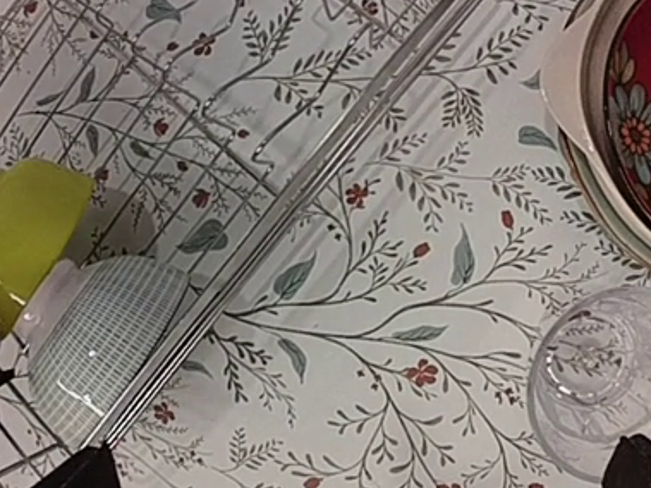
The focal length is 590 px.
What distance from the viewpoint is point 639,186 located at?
0.245 m

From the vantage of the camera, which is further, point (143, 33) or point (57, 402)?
point (143, 33)

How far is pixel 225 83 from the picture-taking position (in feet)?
1.158

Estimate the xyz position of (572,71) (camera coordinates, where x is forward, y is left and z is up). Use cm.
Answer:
(25.4, -11.8, 8.1)

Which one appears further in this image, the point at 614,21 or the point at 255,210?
the point at 255,210

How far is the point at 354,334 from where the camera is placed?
12.86 inches

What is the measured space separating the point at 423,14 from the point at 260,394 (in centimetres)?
24.4

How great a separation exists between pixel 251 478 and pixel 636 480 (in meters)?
0.290

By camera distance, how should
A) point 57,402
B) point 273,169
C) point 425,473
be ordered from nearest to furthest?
point 57,402
point 425,473
point 273,169

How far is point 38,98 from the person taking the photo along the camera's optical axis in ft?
1.280

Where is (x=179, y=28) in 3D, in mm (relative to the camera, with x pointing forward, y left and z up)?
(364, 99, 141)

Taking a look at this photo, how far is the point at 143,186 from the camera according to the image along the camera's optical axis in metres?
0.363

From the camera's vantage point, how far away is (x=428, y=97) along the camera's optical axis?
32.2 cm

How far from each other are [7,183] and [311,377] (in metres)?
0.200

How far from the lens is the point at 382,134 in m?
0.328

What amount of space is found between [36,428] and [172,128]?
0.237 metres

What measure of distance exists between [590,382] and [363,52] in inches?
9.04

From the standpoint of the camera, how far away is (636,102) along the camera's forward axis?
25.1cm

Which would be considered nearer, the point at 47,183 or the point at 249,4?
the point at 47,183

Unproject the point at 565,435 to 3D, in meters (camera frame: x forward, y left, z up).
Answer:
(0.294, -0.130, -0.108)

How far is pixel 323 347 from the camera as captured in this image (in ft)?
1.085

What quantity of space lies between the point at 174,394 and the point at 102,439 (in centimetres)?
11.2

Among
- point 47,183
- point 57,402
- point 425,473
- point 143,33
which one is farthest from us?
point 143,33
